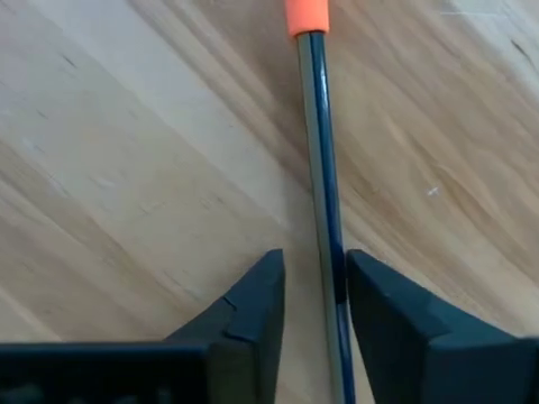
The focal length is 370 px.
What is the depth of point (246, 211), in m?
0.11
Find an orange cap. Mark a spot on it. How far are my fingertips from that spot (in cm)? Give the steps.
Where the fingertips would meet: pixel (320, 266), depth ≈ 10.9 cm
Orange cap: pixel (305, 17), depth ≈ 8.8 cm
Ahead = object depth - fingertip depth = 8.8 - 10.9 = -2.1 cm
Right of the fingertips ≈ -0.6 cm
Down from the fingertips ≈ -6.3 cm
Straight-line distance = √(ahead² + right² + down²) = √((-2.1)² + (-0.6)² + (-6.3)²) = 6.7 cm
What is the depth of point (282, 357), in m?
0.12
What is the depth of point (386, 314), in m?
0.08
